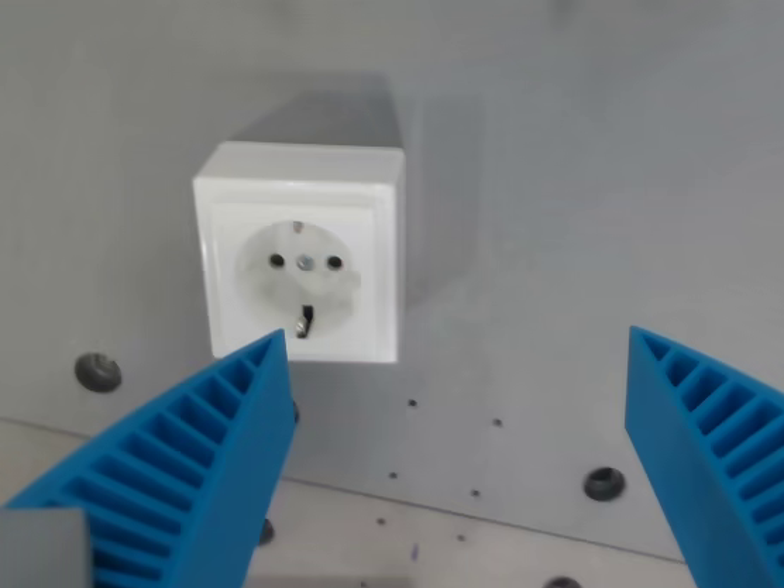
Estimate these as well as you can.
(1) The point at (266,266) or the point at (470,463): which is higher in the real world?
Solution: the point at (266,266)
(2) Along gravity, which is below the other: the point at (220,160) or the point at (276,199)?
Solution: the point at (220,160)
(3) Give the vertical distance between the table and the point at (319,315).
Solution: 37 millimetres
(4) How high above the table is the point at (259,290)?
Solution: 41 millimetres
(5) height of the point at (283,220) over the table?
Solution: 48 millimetres
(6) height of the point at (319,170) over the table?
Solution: 31 millimetres
